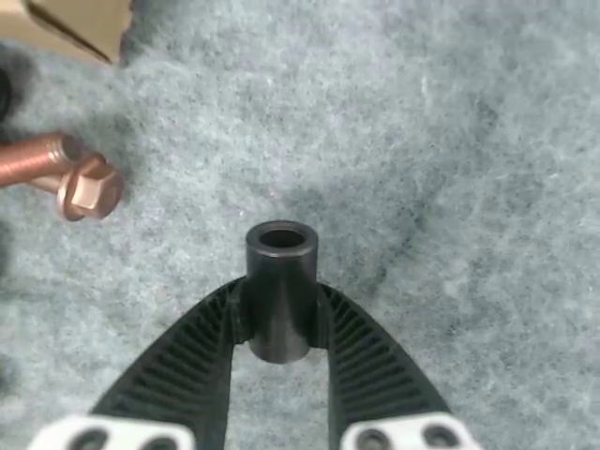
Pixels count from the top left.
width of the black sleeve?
18 mm.
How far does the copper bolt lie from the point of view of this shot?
111 mm.
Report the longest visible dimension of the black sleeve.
40 mm.
